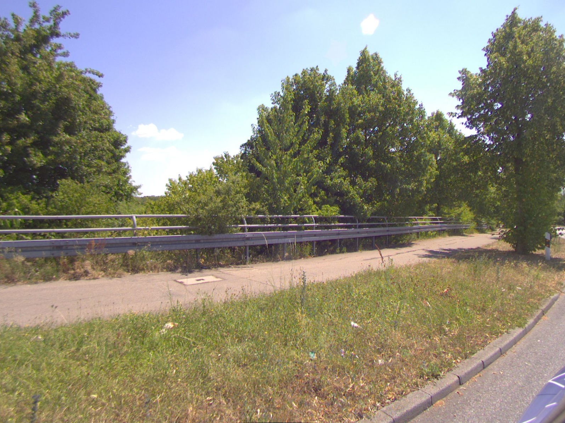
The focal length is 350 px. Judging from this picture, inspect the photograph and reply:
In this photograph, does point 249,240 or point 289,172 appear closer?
point 249,240

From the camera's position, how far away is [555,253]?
1215 centimetres

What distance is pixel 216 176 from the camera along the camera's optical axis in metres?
9.81

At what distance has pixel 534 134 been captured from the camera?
12.7 metres

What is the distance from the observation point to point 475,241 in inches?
656

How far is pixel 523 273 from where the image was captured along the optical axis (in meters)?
7.91

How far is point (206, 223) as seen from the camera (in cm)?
782

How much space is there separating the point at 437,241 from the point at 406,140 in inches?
189

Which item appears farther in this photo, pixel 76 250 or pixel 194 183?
pixel 194 183

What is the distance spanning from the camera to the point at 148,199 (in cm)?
1032

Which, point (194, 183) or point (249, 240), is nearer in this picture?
point (249, 240)

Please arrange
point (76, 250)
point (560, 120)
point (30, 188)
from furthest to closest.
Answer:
1. point (560, 120)
2. point (30, 188)
3. point (76, 250)

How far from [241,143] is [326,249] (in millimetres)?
5954

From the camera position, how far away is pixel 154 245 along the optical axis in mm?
7325

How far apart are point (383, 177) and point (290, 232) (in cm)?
668

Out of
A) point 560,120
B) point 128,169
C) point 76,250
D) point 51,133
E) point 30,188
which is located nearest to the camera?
point 76,250

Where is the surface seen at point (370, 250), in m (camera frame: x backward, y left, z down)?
(-12.01, -3.01, 1.28)

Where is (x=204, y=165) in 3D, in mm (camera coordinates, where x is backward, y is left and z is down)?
(-9473, 2124, -1191)

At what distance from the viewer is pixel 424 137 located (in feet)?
51.6

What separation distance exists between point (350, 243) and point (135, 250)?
318 inches

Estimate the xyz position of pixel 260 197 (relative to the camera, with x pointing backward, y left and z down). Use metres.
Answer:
(-10.14, 0.64, -0.40)

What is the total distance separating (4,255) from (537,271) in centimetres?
1074

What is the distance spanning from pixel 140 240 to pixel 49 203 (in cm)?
275
